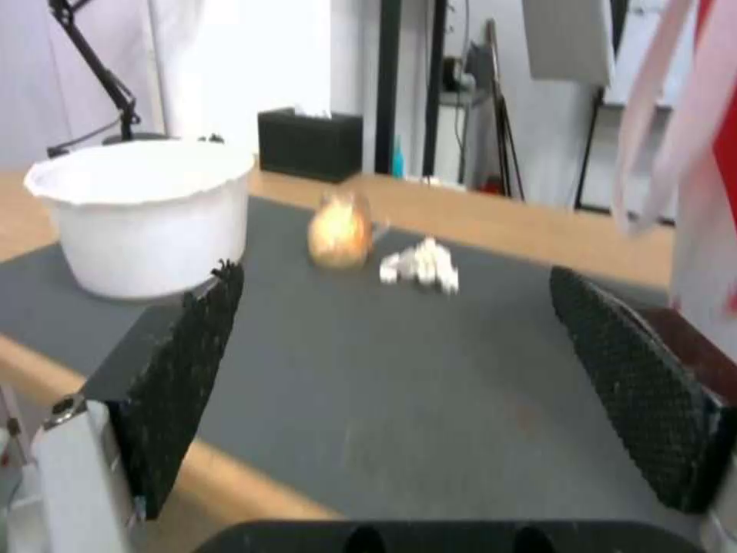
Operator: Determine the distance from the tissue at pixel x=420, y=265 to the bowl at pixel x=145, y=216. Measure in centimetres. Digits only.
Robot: 29.5
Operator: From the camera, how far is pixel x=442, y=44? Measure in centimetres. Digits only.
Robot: 141.2
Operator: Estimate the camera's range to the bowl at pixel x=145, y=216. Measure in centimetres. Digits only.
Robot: 35.8
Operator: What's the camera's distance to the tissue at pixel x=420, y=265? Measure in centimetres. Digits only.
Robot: 45.5
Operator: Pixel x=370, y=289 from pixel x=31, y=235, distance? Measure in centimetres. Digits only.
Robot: 46.5
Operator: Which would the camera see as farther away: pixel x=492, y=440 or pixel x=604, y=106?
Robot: pixel x=604, y=106
